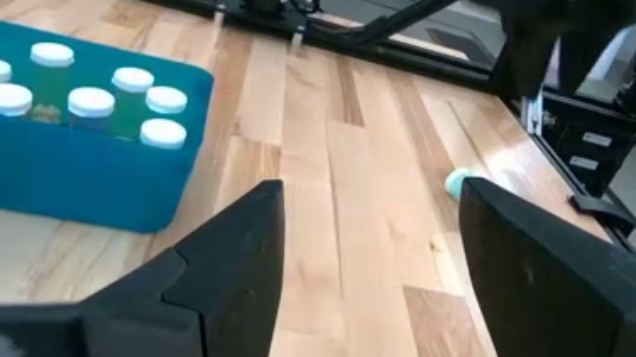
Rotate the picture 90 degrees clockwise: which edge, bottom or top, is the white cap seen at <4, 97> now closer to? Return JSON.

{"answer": "top"}

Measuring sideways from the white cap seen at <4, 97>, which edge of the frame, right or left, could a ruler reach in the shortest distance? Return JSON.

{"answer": "left"}

